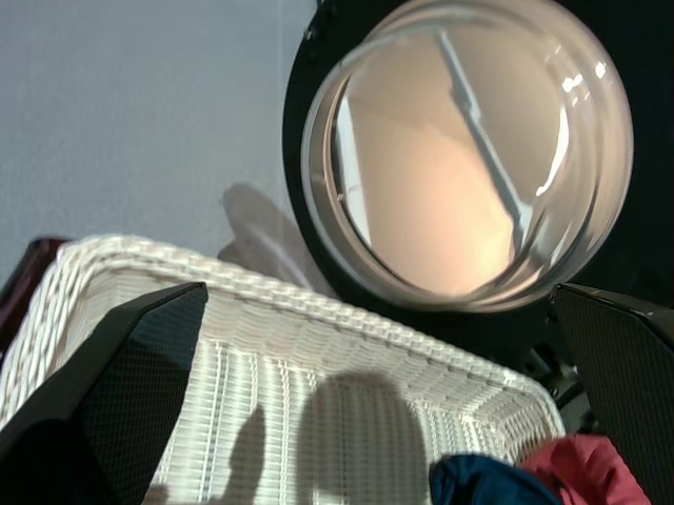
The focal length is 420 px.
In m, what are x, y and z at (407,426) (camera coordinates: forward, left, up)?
(0.352, -0.061, -0.144)

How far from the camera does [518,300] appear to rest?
0.378m

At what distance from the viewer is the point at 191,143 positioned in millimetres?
814

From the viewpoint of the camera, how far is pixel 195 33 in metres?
1.009

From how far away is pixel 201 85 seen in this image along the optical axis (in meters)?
0.918

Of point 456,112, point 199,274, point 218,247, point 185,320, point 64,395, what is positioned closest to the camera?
point 64,395

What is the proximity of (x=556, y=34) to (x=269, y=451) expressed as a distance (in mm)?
345

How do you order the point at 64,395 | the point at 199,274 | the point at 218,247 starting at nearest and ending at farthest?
the point at 64,395, the point at 199,274, the point at 218,247

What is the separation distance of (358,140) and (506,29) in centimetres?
14.3

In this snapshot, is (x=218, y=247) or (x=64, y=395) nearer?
(x=64, y=395)

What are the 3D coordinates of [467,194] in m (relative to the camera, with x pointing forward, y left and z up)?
(0.350, -0.112, 0.055)

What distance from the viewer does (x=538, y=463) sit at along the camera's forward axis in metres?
0.391

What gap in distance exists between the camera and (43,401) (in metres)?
0.062

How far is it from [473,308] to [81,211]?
581 mm

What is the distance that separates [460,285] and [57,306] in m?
0.308

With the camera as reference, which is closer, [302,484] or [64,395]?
[64,395]

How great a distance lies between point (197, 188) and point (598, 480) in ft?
2.315

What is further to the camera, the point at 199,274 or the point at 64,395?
the point at 199,274

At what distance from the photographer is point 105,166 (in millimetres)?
691

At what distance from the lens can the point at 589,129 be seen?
11.56 inches

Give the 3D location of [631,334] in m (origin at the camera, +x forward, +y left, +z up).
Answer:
(0.081, -0.058, -0.015)

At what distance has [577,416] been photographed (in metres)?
0.399

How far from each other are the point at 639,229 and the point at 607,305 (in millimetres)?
271
